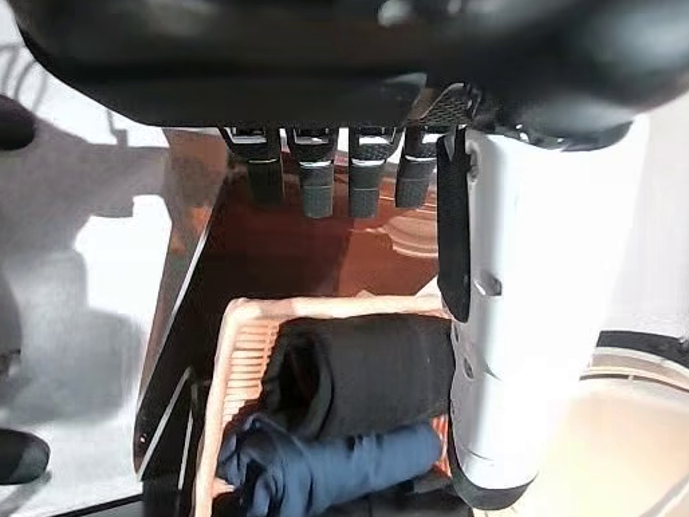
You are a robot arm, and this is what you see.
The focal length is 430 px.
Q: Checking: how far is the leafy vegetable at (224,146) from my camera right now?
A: This photo doesn't show any leafy vegetable.
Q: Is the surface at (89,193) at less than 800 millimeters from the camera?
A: yes
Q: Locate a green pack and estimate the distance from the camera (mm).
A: I don't see any green pack in this image.
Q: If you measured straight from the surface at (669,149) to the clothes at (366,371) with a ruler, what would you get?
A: It comes to 1143 millimeters.
